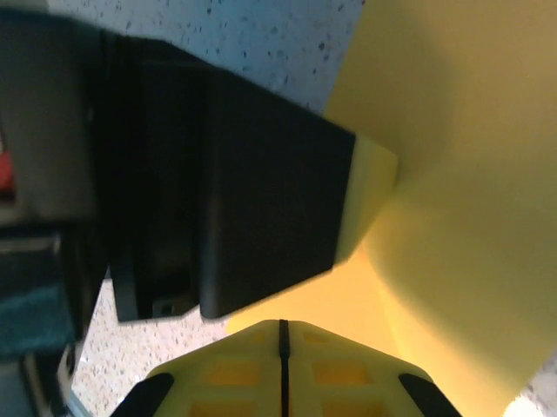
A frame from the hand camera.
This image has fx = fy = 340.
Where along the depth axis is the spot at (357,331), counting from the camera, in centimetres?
I'd say 12.9 cm.
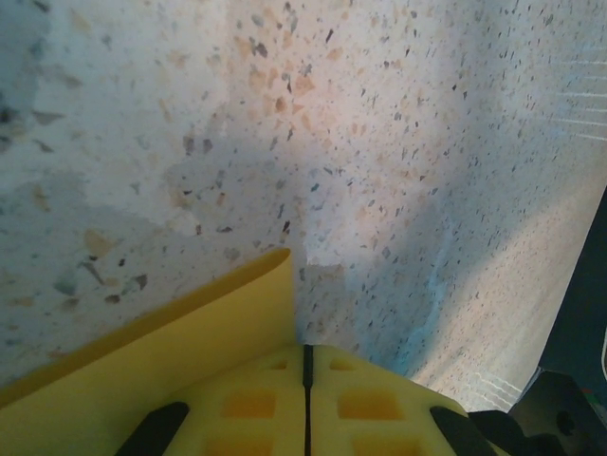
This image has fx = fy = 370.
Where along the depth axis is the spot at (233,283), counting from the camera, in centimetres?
I'd say 7.2 cm.
